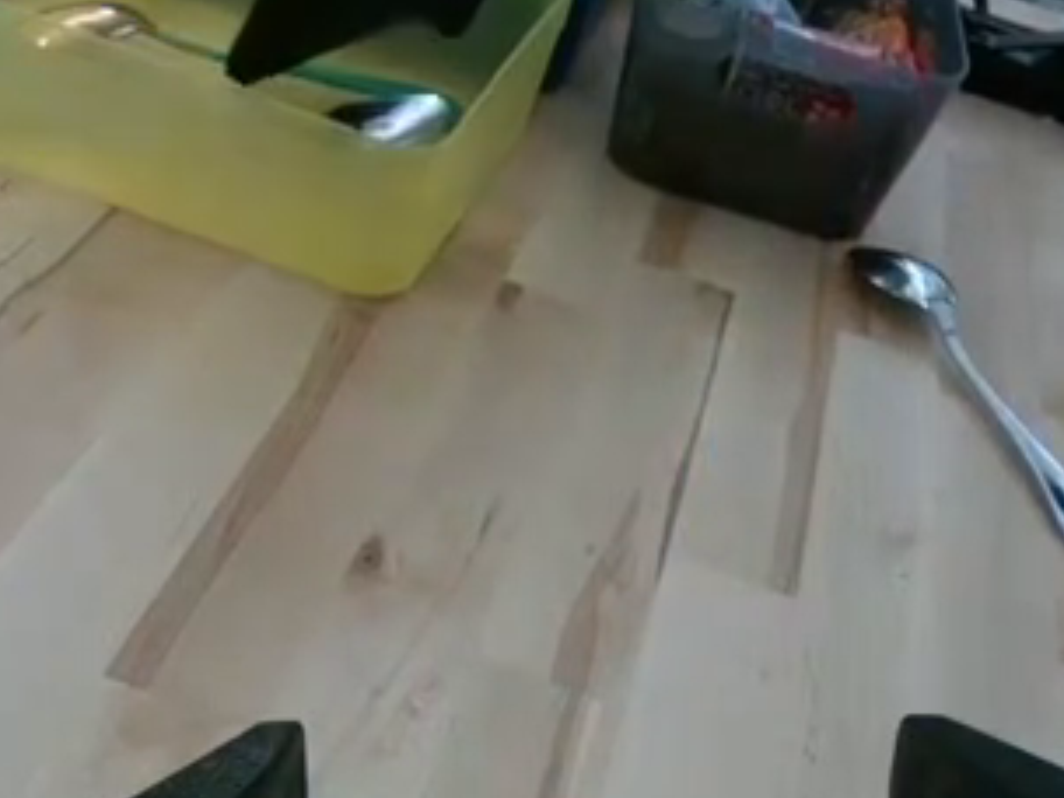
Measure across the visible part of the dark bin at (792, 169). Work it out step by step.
Physical size ≈ 15.0 cm
Opposite edges: (610, 136), (964, 68)
Apparent size = √((964 − 610)² + (136 − 68)²) = 360 px
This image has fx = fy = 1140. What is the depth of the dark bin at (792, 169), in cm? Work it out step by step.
Distance = focal length × physical size / apparent size = 1140 × 15.0 / 360 = 47.5 cm
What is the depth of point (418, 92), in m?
0.502
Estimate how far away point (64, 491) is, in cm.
32.7
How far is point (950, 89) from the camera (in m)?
0.456
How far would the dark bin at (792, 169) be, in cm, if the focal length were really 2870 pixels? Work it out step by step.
Distance = focal length × physical size / apparent size = 2870 × 15.0 / 360 = 119.6 cm
